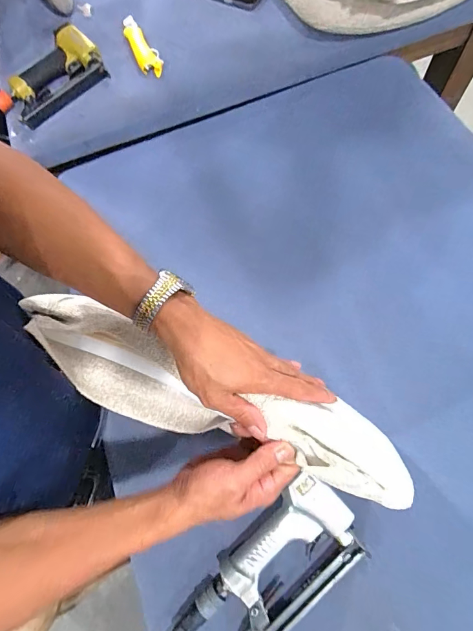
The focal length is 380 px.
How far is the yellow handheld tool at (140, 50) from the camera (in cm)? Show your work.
Edge pixels: (126, 17), (158, 78)
Physical span across the line of sight ≈ 13.4 cm
Apparent span = √((158 - 126)² + (78 - 17)²) = 69 px
Distance from the camera = focal length · physical span / apparent span = 380 · 13.4 / 69 = 73.8 cm
